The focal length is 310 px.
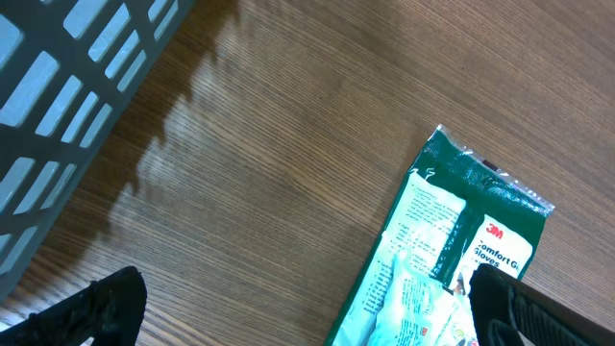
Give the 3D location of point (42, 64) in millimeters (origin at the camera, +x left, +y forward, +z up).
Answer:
(87, 102, 36)

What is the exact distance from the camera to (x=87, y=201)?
8.21 inches

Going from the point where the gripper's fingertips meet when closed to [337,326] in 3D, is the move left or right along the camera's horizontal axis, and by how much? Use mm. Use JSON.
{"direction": "right", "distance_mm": 23}

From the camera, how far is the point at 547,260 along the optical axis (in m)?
0.29

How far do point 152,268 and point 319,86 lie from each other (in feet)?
0.60

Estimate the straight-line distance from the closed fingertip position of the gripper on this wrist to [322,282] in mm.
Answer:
152

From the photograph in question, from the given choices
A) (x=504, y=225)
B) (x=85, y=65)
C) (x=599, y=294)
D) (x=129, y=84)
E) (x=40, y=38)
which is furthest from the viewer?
(x=599, y=294)

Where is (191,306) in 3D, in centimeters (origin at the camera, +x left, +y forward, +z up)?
(8.1, 21.7, -9.2)

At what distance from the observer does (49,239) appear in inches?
7.94

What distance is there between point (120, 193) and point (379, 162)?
19.4 cm

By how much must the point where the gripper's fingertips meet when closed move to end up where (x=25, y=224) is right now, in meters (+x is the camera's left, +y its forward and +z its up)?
(0.134, 0.052, 0.010)

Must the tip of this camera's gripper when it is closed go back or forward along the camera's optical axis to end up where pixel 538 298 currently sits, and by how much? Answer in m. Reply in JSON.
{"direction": "back", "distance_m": 0.027}

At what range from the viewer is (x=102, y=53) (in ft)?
0.43

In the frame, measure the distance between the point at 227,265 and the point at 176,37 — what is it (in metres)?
0.17

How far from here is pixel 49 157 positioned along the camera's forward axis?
13.6 cm

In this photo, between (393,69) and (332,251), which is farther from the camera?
(393,69)

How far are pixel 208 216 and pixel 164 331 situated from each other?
8.2 cm

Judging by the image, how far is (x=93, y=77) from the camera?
0.14 metres

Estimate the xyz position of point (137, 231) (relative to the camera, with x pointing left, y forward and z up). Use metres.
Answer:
(0.117, 0.214, -0.039)

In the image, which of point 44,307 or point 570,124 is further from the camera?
point 570,124

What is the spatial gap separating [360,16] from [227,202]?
0.19 meters

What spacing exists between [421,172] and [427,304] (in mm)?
104

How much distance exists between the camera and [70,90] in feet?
0.41

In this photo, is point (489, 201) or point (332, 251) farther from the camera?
point (489, 201)

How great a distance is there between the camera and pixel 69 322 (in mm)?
65

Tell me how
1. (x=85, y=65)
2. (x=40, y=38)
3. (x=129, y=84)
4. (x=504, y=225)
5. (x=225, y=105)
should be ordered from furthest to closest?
(x=504, y=225)
(x=225, y=105)
(x=129, y=84)
(x=85, y=65)
(x=40, y=38)

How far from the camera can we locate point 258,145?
0.24 metres
